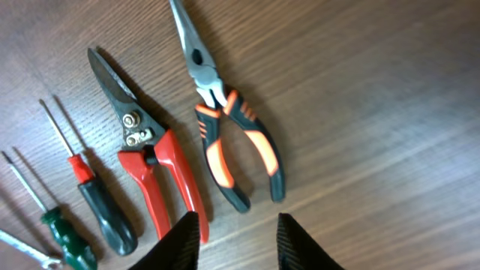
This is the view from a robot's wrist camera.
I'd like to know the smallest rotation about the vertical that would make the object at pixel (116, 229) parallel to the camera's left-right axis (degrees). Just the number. 65
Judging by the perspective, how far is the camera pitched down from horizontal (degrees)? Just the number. 72
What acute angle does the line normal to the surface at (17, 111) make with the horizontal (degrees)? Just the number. 90
